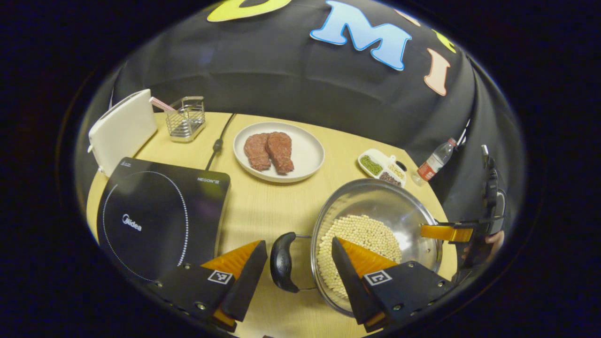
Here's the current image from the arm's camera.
Input: Are the camera and the spot at (272, 152) more than 0.4 meters apart?
Output: No.
Input: Estimate the camera's range to the spot at (302, 161).
Output: The estimated depth of the spot at (302, 161) from the camera is 0.369 meters.
Input: Which object has the greater depth, the spot at (307, 245) or the spot at (398, 268)?
Output: Of the spot at (307, 245) and the spot at (398, 268), the camera is farther from the spot at (307, 245).
Input: Depth reading at the spot at (388, 75)?
Output: The picture puts the spot at (388, 75) at a depth of 0.378 meters.
Input: What depth does the camera see the spot at (309, 81) at?
Output: The z-distance from the camera to the spot at (309, 81) is 0.416 meters.
